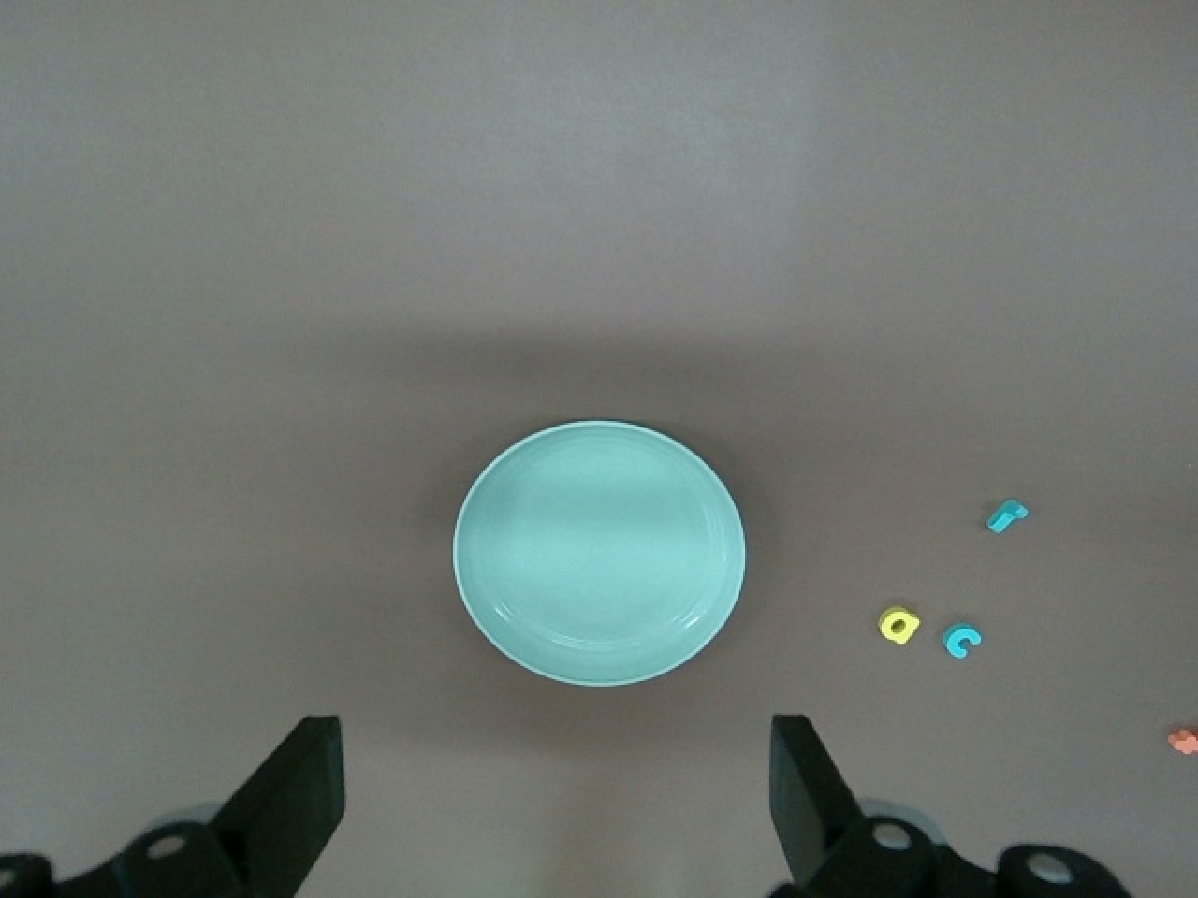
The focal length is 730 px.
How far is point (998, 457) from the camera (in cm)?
49.6
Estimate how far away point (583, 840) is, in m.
0.599
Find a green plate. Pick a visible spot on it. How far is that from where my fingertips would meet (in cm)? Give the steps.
Where the fingertips would meet: pixel (559, 731), depth ~ 16.4 cm
Green plate: pixel (601, 534), depth ~ 51.2 cm
Ahead = object depth - fingertip depth = 51.2 - 16.4 = 34.8 cm
Right of the fingertips ~ 0.8 cm
Down from the fingertips ~ -0.8 cm
Total distance = sqrt(ahead**2 + right**2 + down**2) = sqrt(34.8**2 + 0.8**2 + (-0.8)**2) = 34.8 cm
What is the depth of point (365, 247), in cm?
45.8
